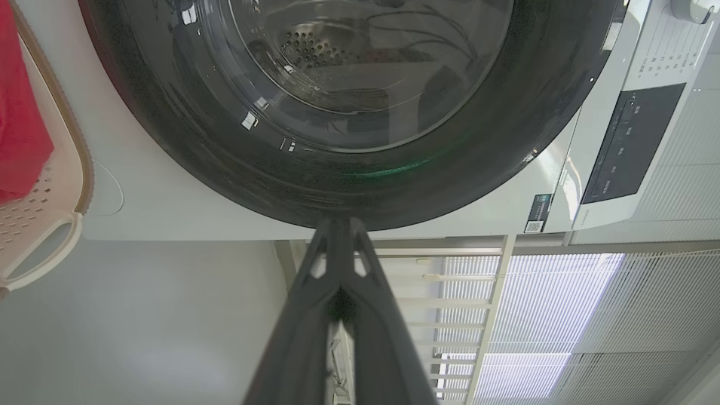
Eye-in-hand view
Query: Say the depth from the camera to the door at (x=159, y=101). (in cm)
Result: 39.4 cm.
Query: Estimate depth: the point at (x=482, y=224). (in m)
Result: 0.558 m.
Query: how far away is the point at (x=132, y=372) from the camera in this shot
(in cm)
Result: 73.5 cm.
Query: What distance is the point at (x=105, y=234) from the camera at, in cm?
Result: 50.8 cm.
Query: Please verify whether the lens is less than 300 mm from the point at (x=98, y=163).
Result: No.
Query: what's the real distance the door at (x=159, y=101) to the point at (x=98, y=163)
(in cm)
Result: 14.1 cm.
